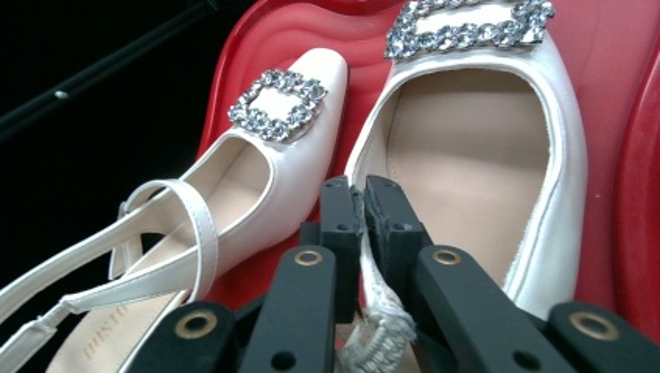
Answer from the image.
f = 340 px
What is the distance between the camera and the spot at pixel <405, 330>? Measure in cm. 7.1
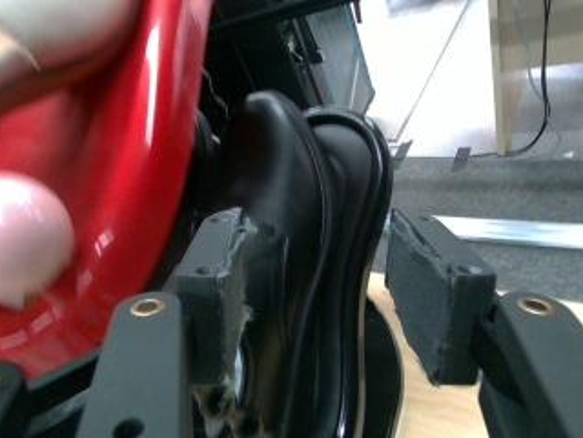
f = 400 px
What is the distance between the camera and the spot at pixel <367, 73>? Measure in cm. 205.7
